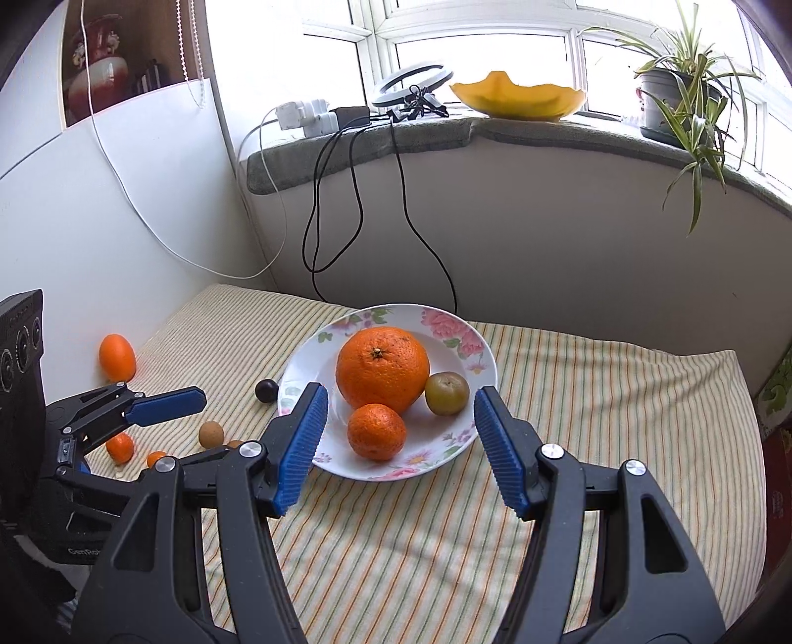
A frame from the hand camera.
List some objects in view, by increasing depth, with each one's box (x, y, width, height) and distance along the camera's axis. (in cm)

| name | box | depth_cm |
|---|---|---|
| orange fruit | [347, 403, 59, 58] | 17.7 |
| green round fruit | [425, 372, 45, 44] | 20.8 |
| orange fruit | [336, 326, 94, 88] | 20.9 |
| black ball | [255, 379, 24, 25] | 26.4 |
| white floral plate | [278, 304, 219, 177] | 26.9 |
| yellow bowl | [450, 71, 136, 50] | 27.8 |
| white power adapter | [275, 99, 64, 39] | 41.4 |

